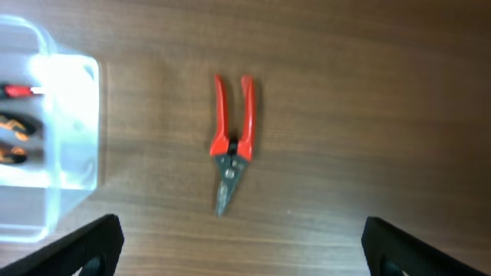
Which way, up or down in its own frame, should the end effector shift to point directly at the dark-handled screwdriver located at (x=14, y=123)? down
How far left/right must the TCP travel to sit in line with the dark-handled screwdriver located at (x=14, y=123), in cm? left 25.4 centimeters
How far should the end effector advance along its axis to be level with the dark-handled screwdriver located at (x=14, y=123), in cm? 18.0 centimeters
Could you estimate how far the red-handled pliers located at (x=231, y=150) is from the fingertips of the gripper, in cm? 20.2 centimeters
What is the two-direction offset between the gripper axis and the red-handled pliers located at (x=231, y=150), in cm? left 1.5 centimeters, then down 6.6 centimeters
